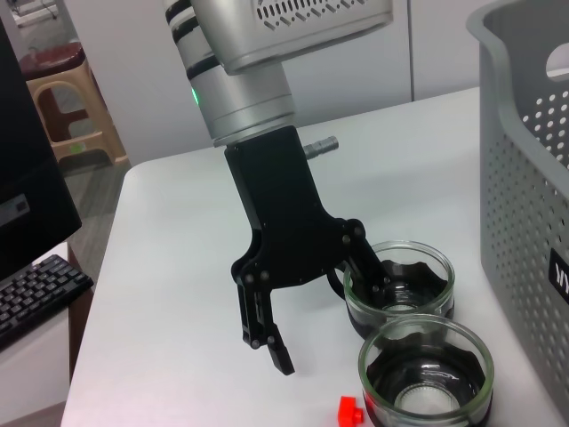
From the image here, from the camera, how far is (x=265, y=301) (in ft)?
1.075

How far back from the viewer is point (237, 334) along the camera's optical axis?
41.7 centimetres

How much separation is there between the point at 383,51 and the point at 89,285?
1.761 feet

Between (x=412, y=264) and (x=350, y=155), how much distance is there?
0.226 meters

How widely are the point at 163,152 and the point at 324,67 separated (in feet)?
0.822

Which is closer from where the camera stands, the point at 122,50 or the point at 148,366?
the point at 148,366

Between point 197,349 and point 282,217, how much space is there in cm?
15.5

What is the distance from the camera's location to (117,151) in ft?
7.886

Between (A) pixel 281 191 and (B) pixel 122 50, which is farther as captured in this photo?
(B) pixel 122 50

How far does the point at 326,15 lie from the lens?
268mm

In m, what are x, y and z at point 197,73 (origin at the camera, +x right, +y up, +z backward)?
(-0.052, 0.081, -0.304)

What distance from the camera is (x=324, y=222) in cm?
32.6

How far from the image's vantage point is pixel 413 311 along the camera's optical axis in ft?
1.149

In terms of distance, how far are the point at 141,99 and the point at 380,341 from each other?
0.495 m

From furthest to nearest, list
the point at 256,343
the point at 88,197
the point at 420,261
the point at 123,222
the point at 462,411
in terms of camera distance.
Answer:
1. the point at 88,197
2. the point at 123,222
3. the point at 420,261
4. the point at 256,343
5. the point at 462,411

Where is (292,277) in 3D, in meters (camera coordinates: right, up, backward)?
(0.001, -0.037, -0.327)

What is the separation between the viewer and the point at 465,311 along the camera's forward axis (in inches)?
15.45

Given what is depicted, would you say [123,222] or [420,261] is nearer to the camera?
[420,261]

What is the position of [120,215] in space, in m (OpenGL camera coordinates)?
(-0.186, 0.001, -0.594)

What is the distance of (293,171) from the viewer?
314 millimetres

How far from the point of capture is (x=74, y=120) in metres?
2.563

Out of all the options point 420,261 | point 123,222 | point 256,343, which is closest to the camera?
point 256,343

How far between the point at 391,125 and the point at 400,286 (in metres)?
0.288
